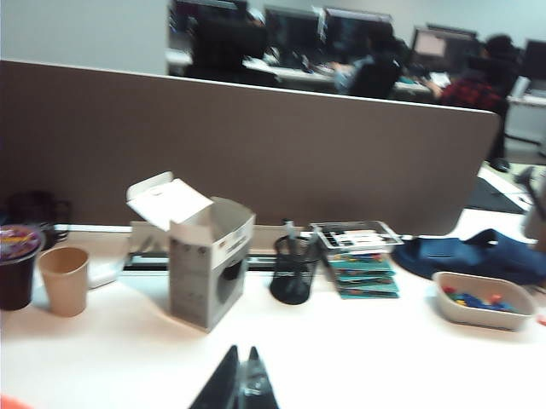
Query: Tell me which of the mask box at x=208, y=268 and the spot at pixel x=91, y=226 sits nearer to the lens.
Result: mask box at x=208, y=268
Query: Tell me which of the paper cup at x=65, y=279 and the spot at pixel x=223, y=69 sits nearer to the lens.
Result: paper cup at x=65, y=279
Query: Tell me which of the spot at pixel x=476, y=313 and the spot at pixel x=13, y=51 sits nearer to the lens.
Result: spot at pixel x=476, y=313
